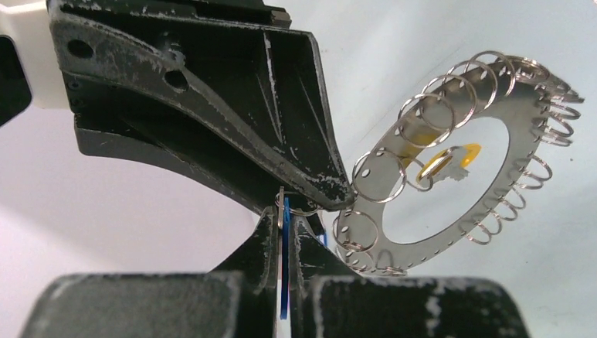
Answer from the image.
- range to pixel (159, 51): 0.125 m
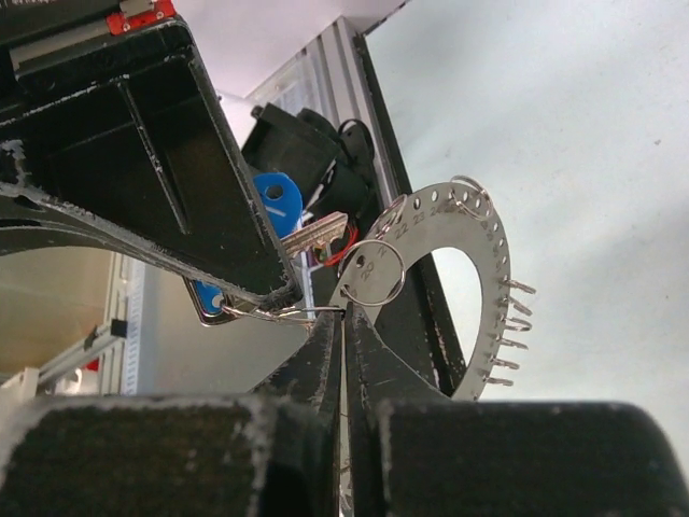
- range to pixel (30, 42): 0.129 m
